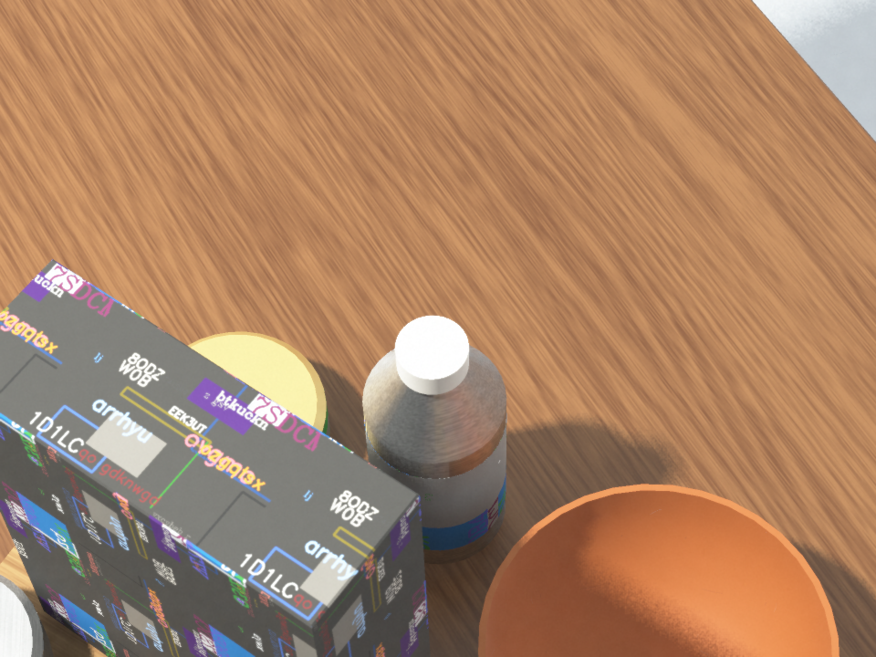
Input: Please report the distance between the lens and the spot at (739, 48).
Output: roughly 114.2 centimeters
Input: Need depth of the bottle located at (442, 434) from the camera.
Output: roughly 90.2 centimeters
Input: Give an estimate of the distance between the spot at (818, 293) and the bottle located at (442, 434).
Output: roughly 25.3 centimeters
